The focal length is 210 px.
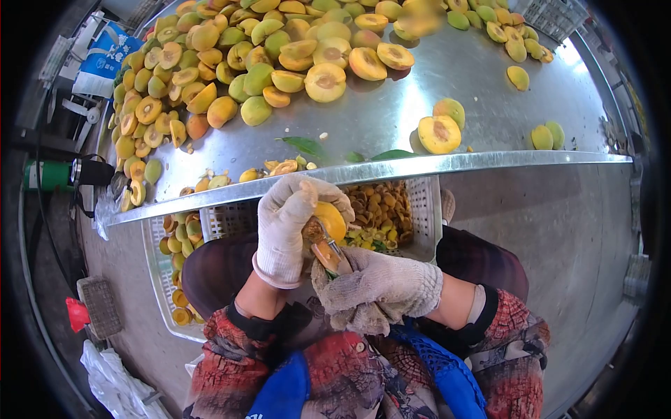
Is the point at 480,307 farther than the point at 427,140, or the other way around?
the point at 427,140

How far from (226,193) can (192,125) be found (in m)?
0.201

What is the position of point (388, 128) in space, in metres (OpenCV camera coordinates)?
(0.093, -0.126, 0.316)

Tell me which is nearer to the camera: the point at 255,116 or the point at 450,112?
the point at 450,112

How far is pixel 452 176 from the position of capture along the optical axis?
2.163 ft

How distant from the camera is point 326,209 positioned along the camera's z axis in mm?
202

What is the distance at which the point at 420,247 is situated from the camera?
1.727 feet

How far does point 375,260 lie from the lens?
7.89 inches

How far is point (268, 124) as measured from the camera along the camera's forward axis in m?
0.345

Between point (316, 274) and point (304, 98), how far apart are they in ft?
0.970

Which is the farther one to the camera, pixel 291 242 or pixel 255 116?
pixel 255 116

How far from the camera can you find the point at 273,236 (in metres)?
0.186

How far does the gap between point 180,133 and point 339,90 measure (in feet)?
1.076

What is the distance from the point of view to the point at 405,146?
308mm

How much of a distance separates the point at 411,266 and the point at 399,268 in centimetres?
1.5

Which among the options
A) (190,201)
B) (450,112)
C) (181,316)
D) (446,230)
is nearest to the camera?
(450,112)

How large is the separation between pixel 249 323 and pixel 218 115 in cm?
34.7

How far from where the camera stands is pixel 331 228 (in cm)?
21.0

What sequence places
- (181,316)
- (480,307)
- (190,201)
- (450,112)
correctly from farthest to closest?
(181,316), (190,201), (450,112), (480,307)

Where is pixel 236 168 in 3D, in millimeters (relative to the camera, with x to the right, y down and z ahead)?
(-166, -70, 349)

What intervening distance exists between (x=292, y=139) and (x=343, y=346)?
0.313 metres

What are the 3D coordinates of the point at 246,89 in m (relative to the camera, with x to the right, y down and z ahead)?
(-0.145, -0.206, 0.309)

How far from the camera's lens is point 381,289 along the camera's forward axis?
17.6 cm
